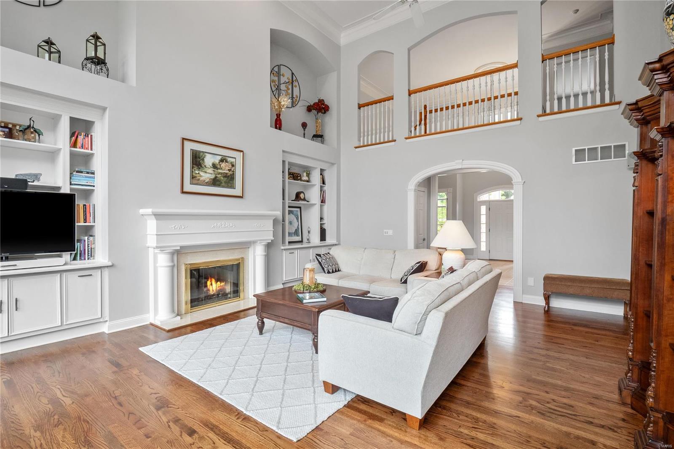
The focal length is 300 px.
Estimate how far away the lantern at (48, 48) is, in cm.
328.8
